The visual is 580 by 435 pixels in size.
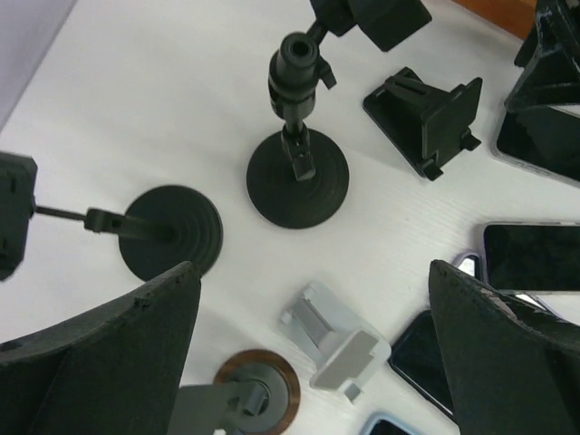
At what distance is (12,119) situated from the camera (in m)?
0.48

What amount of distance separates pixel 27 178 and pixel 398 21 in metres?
0.22

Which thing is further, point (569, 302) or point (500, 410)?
point (569, 302)

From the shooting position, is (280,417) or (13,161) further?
(280,417)

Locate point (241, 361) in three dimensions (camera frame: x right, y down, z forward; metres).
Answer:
(-0.050, 0.151, 0.416)

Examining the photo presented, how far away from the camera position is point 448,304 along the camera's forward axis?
12.1cm

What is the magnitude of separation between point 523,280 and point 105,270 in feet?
1.47

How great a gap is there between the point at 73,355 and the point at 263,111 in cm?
40.5

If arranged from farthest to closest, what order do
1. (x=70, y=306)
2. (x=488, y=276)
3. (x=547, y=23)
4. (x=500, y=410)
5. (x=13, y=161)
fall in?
(x=70, y=306), (x=488, y=276), (x=547, y=23), (x=13, y=161), (x=500, y=410)

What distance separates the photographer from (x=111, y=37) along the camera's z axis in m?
0.48

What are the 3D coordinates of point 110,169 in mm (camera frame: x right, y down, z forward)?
(-203, -55, 460)

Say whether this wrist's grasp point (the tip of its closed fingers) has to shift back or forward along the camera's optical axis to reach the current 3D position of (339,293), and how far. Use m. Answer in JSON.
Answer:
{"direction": "forward", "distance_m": 0.270}

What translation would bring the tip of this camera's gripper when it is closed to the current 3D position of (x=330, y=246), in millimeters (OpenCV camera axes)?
(36, 13, 277)

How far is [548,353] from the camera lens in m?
0.07

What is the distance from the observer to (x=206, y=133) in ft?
1.49

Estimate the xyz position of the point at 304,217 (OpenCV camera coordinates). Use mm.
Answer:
(17, 1, 422)

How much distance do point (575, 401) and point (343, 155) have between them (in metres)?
0.38

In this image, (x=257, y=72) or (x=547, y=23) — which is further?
(x=257, y=72)

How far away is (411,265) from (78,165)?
39.2 centimetres

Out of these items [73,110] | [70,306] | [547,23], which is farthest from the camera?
[73,110]

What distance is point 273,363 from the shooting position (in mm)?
412

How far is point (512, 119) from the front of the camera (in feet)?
1.37

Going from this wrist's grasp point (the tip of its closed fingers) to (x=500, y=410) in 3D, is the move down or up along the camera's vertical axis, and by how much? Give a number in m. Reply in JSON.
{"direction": "down", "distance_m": 0.025}

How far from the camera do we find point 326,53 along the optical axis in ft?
1.49

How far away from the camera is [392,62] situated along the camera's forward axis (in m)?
0.44

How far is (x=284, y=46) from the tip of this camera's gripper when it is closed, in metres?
0.10

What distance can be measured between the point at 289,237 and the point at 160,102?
217 millimetres
